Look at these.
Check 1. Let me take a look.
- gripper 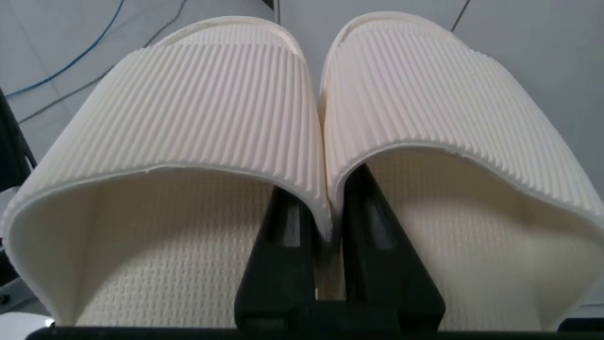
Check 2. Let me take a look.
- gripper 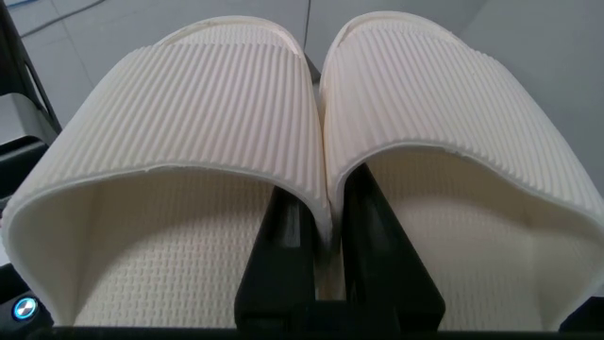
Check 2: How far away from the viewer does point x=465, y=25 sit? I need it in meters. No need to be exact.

0.37 m

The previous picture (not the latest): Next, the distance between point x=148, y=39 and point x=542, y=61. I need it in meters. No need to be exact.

1.03 m

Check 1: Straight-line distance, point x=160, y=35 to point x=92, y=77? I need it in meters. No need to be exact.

0.25 m

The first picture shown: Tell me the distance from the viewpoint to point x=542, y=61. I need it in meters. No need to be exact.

0.39 m

